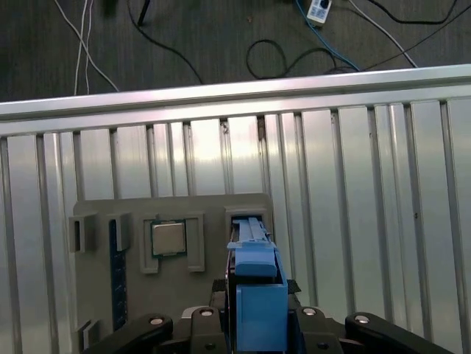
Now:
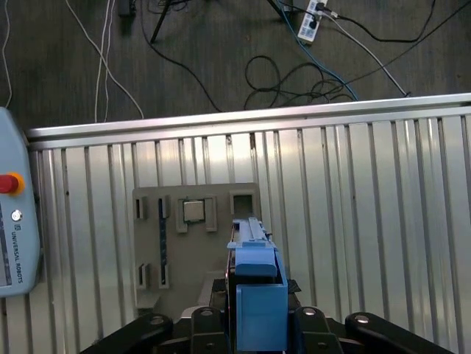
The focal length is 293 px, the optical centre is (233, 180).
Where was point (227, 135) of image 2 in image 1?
[221, 119]
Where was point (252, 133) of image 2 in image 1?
[261, 115]
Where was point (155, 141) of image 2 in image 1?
[110, 128]
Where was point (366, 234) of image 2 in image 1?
[438, 273]
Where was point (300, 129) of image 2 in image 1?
[335, 110]
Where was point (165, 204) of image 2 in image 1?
[121, 229]
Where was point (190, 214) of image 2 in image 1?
[162, 244]
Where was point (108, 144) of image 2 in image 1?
[37, 134]
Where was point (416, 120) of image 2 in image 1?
out of view
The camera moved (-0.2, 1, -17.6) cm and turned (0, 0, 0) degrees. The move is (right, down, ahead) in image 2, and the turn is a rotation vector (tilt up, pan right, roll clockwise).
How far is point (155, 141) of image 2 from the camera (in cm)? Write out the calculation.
Match in image 1: (110, 128)
Lens distortion: small
Corrected for the turn = (110, 128) rotated by (0, 0, 0) degrees = (110, 128)
Parallax in x = 110 - 155 = -45 px
Pixels from centre = 110 - 233 = -123 px
Depth = (focal length * move right - pixels from centre * move ahead) / parallax = (293 * (-0.2) - (-123) * (-17.6)) / (-45) = (-58.6 - 2164.8) / (-45) = -2223.4 / (-45) = 49.4 cm
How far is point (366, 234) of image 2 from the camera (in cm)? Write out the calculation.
Match in image 1: (438, 273)
Lens distortion: small
Corrected for the turn = (438, 273) rotated by (0, 0, 0) degrees = (438, 273)
Parallax in x = 438 - 366 = 72 px
Pixels from centre = 438 - 233 = 205 px
Depth = (focal length * move right - pixels from centre * move ahead) / parallax = (293 * (-0.2) - 205 * (-17.6)) / 72 = (-58.6 - (-3608)) / 72 = 3549.4 / 72 = 49.3 cm
